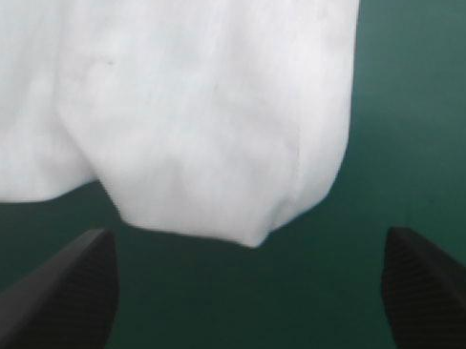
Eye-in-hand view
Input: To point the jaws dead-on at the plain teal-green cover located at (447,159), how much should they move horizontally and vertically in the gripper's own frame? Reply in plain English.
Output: Translate 7.6 cm right and 0.2 cm up.
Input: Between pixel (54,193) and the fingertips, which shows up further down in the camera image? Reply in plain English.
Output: In the camera image, the fingertips appear further down.
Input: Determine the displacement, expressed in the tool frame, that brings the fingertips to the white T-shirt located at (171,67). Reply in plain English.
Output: Move the gripper 2.7 cm left, 3.7 cm up and 6.7 cm forward.
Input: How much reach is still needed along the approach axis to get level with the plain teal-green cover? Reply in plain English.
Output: Estimated 6.2 cm.
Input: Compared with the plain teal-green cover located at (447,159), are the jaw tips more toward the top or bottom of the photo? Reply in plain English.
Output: The jaw tips are nearer the bottom of the photo than the plain teal-green cover located at (447,159).
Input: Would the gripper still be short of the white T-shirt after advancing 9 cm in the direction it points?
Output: No
